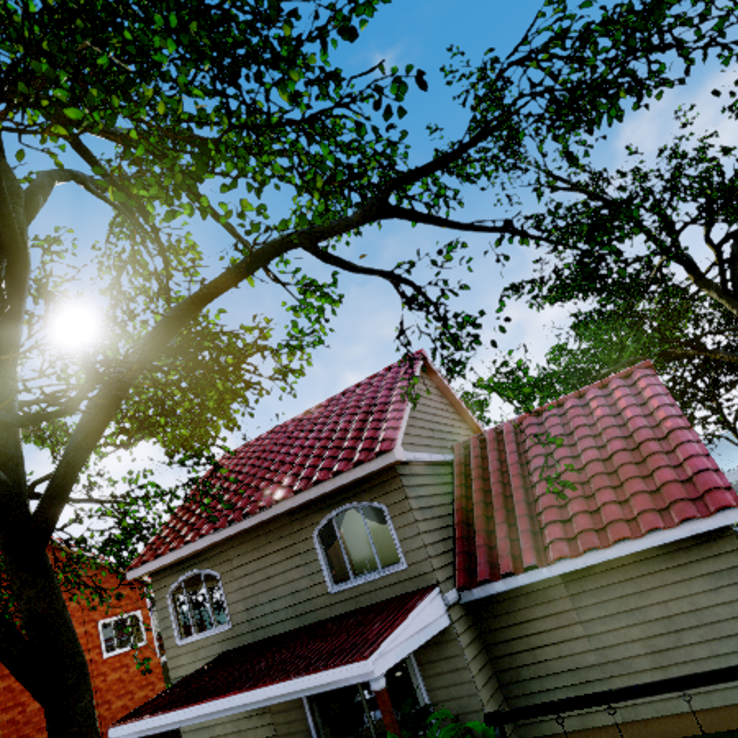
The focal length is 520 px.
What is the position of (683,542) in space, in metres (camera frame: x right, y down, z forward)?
(5.54, 3.10, 9.29)

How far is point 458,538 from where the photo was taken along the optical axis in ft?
37.8

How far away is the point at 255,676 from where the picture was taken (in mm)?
8667

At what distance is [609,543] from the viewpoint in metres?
9.37

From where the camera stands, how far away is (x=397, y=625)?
8233mm

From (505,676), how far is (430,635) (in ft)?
8.31

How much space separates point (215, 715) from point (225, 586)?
14.2 feet

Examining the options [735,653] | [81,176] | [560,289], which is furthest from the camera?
[560,289]

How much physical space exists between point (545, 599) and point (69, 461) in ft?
29.7

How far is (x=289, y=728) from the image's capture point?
1107 cm

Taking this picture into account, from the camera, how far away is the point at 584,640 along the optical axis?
9.71m

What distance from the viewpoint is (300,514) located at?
38.9 feet

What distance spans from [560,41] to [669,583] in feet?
28.7

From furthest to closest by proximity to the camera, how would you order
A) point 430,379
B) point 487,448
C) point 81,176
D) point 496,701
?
point 430,379, point 487,448, point 496,701, point 81,176

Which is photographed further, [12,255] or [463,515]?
[463,515]

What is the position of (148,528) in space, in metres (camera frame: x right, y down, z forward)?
(-14.93, 10.91, 34.35)

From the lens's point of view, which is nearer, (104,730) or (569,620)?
(569,620)

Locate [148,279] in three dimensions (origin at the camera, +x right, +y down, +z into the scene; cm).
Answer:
(-436, -172, 1034)

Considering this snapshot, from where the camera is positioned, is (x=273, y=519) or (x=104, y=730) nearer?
(x=273, y=519)

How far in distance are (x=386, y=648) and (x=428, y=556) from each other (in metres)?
2.80

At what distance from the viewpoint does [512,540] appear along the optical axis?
35.3ft

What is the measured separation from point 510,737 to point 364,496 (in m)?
5.30

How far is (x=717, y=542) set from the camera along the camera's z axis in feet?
29.7
